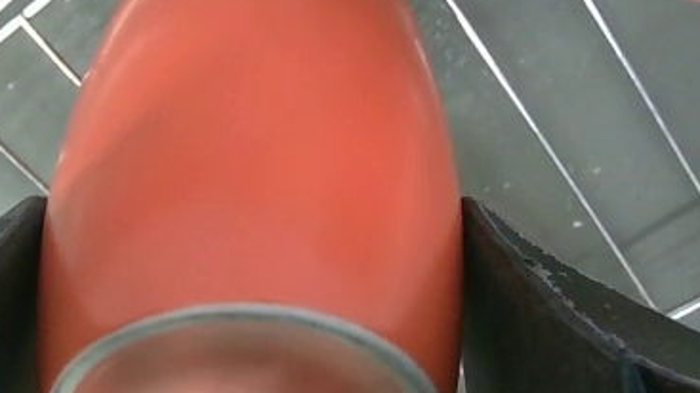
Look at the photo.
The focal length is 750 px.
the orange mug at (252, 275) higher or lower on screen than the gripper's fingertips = Lower.
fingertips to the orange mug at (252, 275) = 0.053 m.
